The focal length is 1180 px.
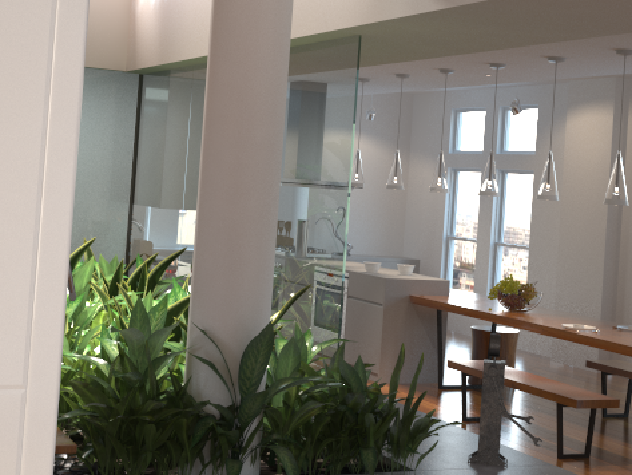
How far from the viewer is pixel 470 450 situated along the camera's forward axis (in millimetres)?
5500

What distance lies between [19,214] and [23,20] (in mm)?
177

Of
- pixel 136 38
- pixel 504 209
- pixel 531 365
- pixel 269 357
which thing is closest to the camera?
pixel 269 357

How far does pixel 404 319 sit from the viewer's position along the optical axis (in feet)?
31.2

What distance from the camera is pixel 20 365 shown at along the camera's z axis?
3.59 feet

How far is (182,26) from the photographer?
761 centimetres

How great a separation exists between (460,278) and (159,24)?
248 inches

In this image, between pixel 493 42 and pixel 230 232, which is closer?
pixel 230 232

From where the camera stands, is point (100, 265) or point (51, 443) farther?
point (100, 265)

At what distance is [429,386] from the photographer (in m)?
9.52

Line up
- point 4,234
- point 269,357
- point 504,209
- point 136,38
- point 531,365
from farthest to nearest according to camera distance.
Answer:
point 504,209 > point 531,365 > point 136,38 > point 269,357 > point 4,234

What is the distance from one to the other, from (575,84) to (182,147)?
15.9ft

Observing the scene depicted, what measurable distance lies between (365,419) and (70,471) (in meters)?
1.18

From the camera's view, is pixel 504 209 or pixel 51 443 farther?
pixel 504 209

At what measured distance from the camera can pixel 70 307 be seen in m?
6.13

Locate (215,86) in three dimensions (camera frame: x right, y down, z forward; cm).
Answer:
(-40, -60, 466)

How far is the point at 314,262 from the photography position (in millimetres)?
6003

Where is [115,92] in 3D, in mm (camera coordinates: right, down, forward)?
(-1502, -1081, 8824)

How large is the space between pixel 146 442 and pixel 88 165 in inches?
182

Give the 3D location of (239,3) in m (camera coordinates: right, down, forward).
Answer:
(-0.30, -0.92, 4.61)

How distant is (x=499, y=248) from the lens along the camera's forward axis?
12740 mm

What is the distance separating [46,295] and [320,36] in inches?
192

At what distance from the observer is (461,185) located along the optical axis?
13526 mm
